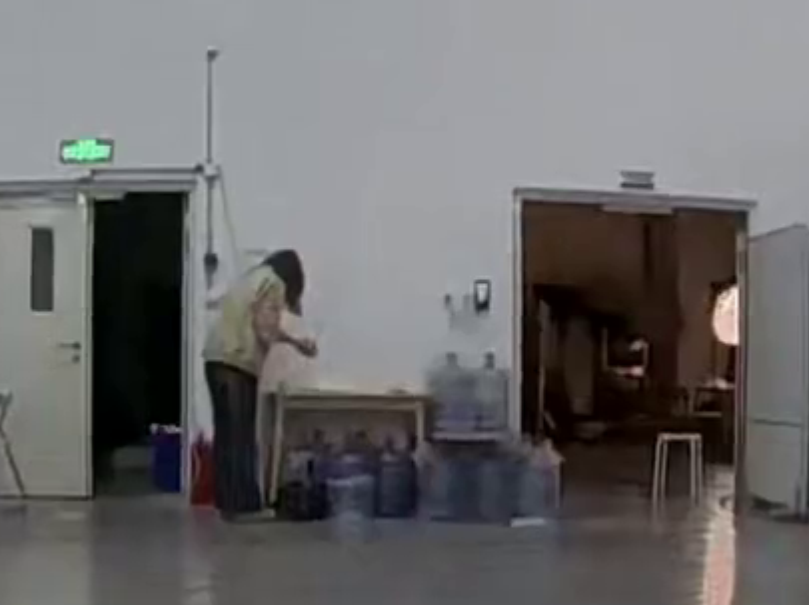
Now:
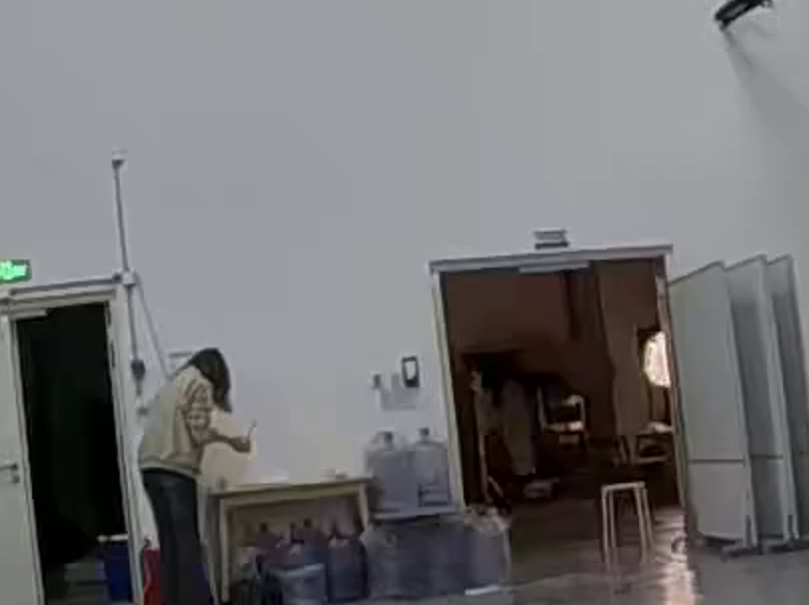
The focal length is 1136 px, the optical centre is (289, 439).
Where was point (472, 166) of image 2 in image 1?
[565, 100]
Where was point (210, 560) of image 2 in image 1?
[262, 459]
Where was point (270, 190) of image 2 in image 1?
[361, 97]
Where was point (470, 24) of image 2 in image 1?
out of view
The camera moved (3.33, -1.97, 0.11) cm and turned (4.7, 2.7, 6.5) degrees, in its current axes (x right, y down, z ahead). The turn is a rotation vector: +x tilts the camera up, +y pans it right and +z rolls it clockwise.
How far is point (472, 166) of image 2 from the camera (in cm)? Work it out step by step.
In image 1: (565, 100)
Lens distortion: too large to triangulate
Depth ≈ 757.5 cm
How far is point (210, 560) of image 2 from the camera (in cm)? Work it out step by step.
In image 1: (262, 459)
Lens distortion: small
With the camera's turn undone = (262, 459) rotated by (-4.7, -2.7, -6.5) degrees = (216, 559)
Parallax in x = 216 - 210 = 6 px, too small to triangulate
Depth ≈ 671.3 cm
